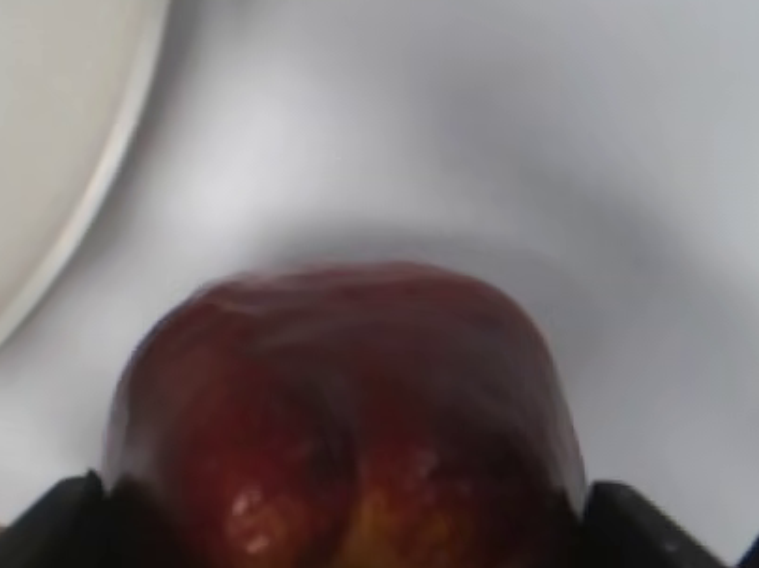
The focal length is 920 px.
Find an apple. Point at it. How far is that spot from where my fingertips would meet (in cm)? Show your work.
Where the fingertips would meet: pixel (337, 547), depth ≈ 12.0 cm
Apple: pixel (349, 507), depth ≈ 9.0 cm
Ahead = object depth - fingertip depth = 9.0 - 12.0 = -3.0 cm
Right of the fingertips ≈ 0.1 cm
Down from the fingertips ≈ -1.2 cm
Distance = √(ahead² + right² + down²) = √((-3.0)² + 0.1² + (-1.2)²) = 3.2 cm
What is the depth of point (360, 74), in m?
0.158
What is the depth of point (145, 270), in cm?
16.3
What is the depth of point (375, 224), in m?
0.165
